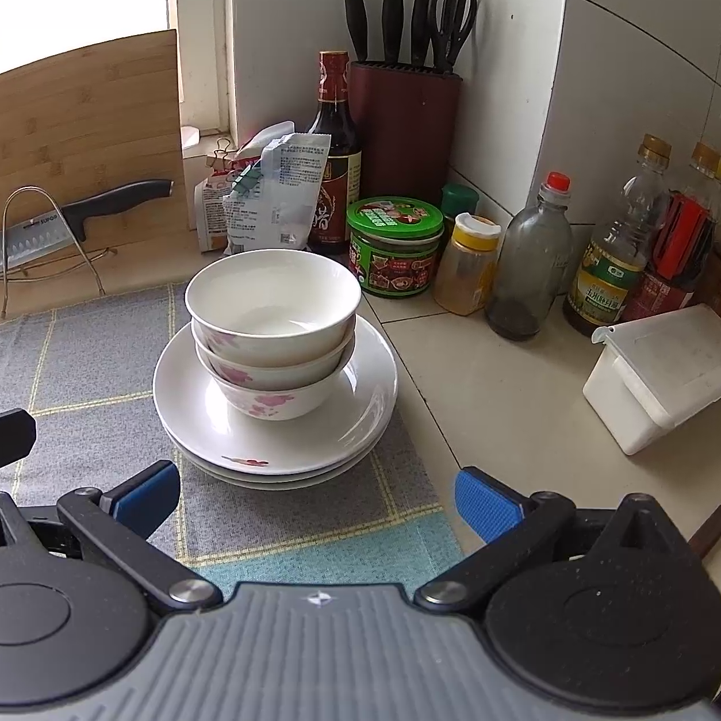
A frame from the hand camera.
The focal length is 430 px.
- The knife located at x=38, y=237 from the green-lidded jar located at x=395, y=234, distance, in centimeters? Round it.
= 39
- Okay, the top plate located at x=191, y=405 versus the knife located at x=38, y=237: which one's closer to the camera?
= top plate
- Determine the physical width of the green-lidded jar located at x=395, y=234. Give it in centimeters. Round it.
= 9
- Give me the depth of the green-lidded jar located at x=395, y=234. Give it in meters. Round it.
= 0.40
